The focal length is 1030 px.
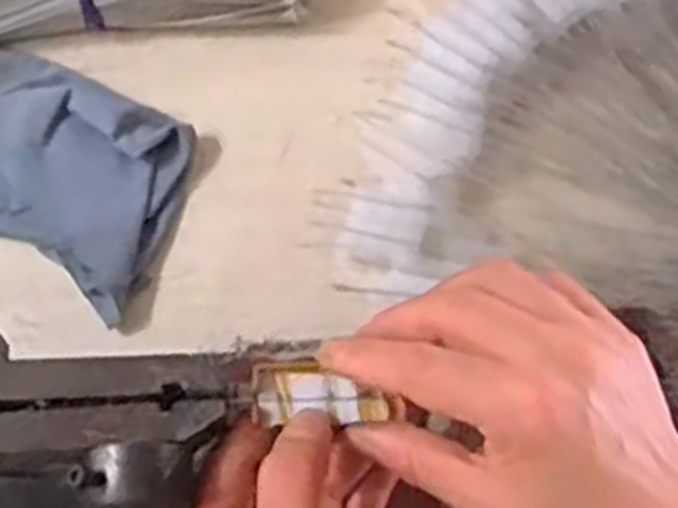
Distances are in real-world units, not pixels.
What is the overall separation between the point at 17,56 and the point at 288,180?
0.590 ft

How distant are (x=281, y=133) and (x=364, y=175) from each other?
0.183 ft

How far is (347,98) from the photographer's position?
0.59 metres

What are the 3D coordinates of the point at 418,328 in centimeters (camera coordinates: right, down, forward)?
(2.7, 2.6, 36.1)

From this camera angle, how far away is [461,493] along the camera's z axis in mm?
348

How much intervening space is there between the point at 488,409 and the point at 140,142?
30.2cm

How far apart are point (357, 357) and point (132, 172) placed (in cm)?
25.7

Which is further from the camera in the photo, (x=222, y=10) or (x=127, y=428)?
(x=222, y=10)

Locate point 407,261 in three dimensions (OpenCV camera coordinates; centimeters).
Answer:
(3.6, 0.4, 54.6)

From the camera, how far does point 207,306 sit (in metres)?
0.56

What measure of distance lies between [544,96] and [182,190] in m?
0.21

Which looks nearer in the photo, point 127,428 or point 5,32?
point 127,428

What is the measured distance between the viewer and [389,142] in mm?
574

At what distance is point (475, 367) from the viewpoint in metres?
0.33

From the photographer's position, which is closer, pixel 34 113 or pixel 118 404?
pixel 118 404

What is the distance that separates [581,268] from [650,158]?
0.246 ft

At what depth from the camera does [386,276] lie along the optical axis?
545 millimetres

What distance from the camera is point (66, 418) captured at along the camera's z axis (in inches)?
14.15

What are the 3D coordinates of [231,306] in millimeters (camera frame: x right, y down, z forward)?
(-59, 29, 556)

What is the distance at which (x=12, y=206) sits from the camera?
0.56 m

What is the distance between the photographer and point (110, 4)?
23.32 inches
